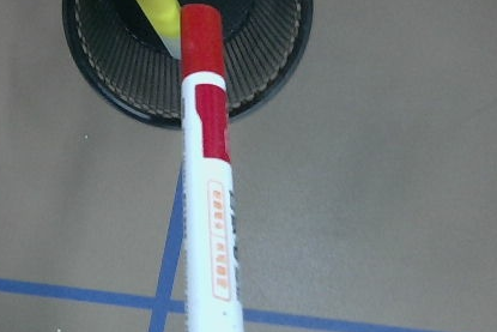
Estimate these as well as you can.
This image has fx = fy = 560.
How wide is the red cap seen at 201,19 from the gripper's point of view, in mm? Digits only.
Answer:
13
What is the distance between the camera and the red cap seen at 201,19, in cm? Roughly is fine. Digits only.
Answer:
18
